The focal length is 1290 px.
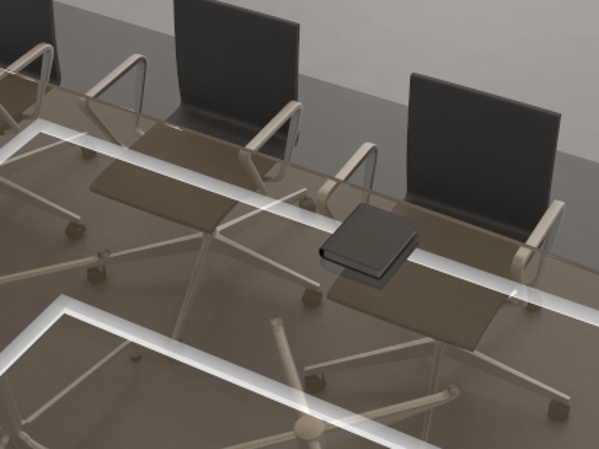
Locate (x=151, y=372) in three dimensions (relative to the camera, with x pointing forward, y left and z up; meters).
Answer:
(2.75, 0.30, -0.30)

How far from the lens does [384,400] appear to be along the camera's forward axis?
2.64 meters

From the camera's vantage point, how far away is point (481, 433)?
255cm

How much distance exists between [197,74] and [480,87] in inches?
49.1

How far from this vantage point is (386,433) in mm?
2575

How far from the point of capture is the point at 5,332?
2.87m

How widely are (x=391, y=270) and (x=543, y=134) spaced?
60 cm

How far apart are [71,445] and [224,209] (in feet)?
2.40

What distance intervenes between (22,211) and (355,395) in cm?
101

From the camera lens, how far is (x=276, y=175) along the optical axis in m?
3.20

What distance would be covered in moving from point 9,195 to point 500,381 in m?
1.31

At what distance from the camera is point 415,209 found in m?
3.07

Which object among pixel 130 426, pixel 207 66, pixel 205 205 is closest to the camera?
pixel 130 426

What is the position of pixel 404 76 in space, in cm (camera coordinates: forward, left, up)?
(473, -39, 55)

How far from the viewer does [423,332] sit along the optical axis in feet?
9.09

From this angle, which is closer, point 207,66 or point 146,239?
point 146,239

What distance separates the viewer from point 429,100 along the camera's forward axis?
3.36 metres

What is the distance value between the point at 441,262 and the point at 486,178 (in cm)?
53

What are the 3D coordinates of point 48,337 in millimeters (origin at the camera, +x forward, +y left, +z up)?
(2849, 533, -239)

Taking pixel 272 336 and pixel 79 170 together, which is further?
pixel 79 170

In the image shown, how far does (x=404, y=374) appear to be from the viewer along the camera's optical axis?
2.69 metres

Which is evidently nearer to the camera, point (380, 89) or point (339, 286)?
point (339, 286)

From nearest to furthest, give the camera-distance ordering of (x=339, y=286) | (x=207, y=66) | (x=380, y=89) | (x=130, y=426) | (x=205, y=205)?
(x=130, y=426) → (x=339, y=286) → (x=205, y=205) → (x=207, y=66) → (x=380, y=89)
